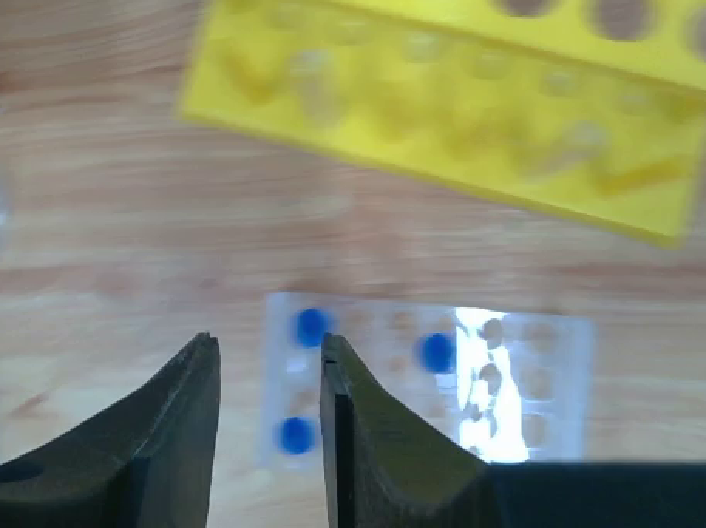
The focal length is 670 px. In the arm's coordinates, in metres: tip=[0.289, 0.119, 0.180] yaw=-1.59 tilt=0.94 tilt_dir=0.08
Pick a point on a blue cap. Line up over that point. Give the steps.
Blue cap: pixel (305, 321)
Spot straight below the gripper: (331, 329)
Error right in the image ≈ -0.012 m
Error up in the image ≈ 0.004 m
Image right, in the arm's axes = (cos(yaw), sin(yaw)) = (cos(-1.59), sin(-1.59)) = (-0.019, -1.000)
Image up, in the arm's axes = (-sin(yaw), cos(yaw)) = (1.000, -0.019)
Move = error right · image right + error up · image up = -0.012 · (-0.019, -1.000) + 0.004 · (1.000, -0.019) = (0.004, 0.012) m
Goal = tip + move = (0.289, 0.119) + (0.004, 0.012) = (0.293, 0.131) m
Distance to move = √(0.004² + 0.012²) = 0.013 m
Lined up to begin with (within 0.02 m)? 0.013 < 0.02, so yes
